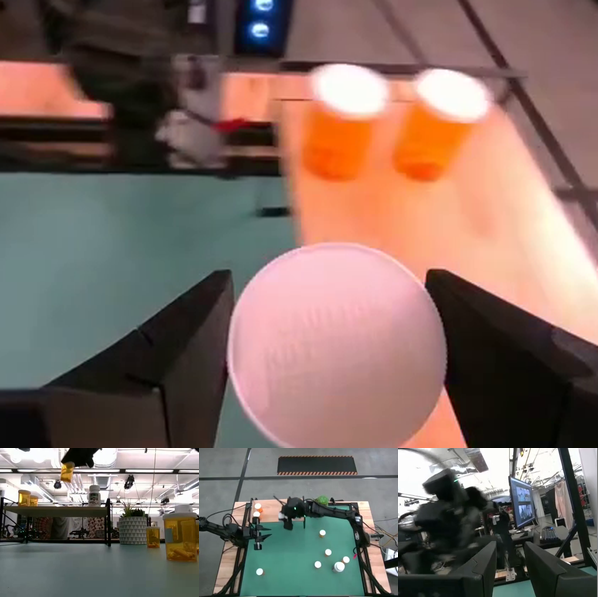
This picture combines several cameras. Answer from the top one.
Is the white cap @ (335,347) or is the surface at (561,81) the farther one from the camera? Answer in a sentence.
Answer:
Of the white cap @ (335,347) and the surface at (561,81), the one with the larger depth is the surface at (561,81).
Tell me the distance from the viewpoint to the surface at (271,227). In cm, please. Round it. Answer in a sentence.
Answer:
In this image, the depth of the surface at (271,227) is roughly 46 cm.
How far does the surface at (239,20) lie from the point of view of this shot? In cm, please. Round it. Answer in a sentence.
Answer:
From the viewpoint of this photo, the surface at (239,20) is 181 cm away.
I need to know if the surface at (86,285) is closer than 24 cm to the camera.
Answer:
No
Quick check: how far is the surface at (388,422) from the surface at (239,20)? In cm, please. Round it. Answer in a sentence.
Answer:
From the surface at (388,422) to the surface at (239,20) it is 193 cm.
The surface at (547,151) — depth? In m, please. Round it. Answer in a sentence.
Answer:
The surface at (547,151) sits 1.82 m from the camera.
